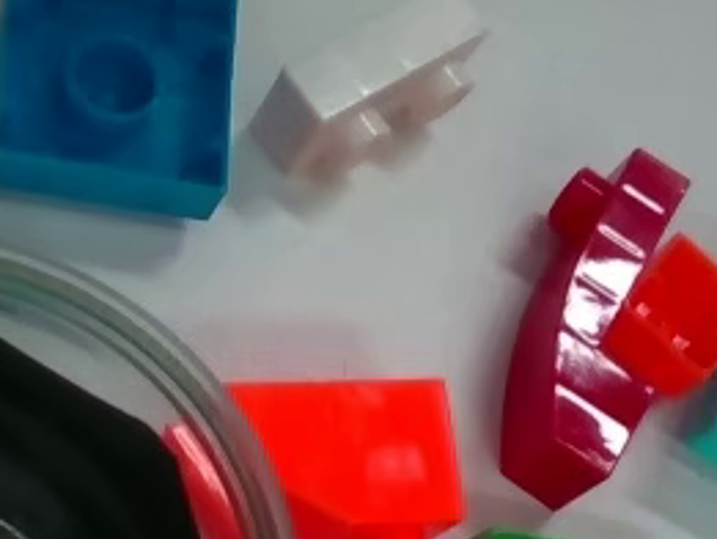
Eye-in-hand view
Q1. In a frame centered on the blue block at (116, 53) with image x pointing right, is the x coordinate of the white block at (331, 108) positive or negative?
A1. positive

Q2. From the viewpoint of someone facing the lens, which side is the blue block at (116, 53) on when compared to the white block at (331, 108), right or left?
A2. right

